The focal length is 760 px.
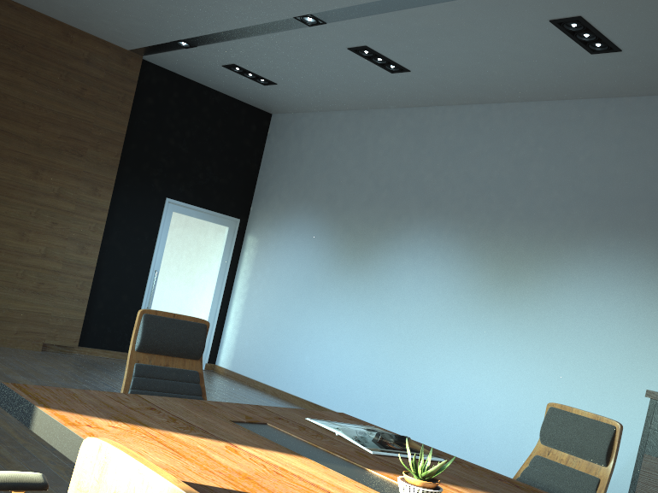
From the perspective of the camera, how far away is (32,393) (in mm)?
2626

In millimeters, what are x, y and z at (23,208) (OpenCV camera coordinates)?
(-3439, -423, 8484)

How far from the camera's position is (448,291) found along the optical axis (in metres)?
7.91

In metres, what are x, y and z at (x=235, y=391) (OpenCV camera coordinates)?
(-1.14, 1.77, 9.10)

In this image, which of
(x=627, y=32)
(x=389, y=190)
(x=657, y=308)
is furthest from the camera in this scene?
(x=389, y=190)

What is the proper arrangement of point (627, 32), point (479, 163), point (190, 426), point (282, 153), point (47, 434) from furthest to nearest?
point (282, 153)
point (479, 163)
point (627, 32)
point (190, 426)
point (47, 434)

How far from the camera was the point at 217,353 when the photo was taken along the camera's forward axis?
1057 cm

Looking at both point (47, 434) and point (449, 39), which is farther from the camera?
point (449, 39)

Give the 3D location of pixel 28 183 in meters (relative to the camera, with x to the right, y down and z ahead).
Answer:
(-3.38, -0.71, 8.50)

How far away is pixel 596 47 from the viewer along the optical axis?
606 centimetres

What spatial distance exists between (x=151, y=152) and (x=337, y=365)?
3564mm

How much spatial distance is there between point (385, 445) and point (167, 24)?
596 centimetres

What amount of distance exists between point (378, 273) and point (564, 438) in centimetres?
530

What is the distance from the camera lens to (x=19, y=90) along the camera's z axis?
329 inches

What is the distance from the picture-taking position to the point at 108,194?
916 cm

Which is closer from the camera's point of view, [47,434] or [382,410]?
[47,434]

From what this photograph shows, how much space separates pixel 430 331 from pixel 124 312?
13.1 ft

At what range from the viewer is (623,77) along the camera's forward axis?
257 inches

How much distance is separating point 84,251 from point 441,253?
422 cm

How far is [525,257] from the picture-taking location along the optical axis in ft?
24.1

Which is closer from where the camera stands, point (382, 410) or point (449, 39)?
point (449, 39)

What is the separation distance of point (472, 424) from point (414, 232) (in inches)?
87.8

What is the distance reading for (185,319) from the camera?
12.1 feet
